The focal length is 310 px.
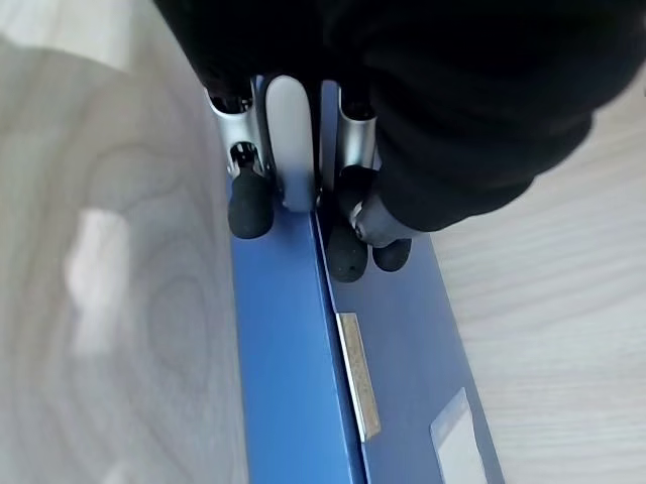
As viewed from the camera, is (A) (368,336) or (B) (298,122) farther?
(A) (368,336)

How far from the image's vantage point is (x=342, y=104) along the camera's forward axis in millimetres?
97

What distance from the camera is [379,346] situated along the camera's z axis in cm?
13.7

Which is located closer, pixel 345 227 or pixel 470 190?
pixel 470 190

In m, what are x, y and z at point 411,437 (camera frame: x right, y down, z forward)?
(0.036, 0.079, 0.141)

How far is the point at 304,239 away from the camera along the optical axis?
0.402 ft

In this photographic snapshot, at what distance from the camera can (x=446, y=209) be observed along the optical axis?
69mm

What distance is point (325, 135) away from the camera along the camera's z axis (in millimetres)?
134

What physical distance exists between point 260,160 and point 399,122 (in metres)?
0.068

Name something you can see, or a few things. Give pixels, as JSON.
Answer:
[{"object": "blue folder", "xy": [294, 383]}]

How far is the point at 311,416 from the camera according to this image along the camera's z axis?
112 mm

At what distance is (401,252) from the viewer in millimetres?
119

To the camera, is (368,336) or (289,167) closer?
(289,167)

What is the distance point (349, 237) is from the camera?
0.111m

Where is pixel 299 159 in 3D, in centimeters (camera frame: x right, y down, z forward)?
(-1.0, -3.3, 10.5)

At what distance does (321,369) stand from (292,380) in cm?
1.4

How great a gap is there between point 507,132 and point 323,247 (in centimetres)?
7.9

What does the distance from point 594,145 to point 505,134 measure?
30.1cm
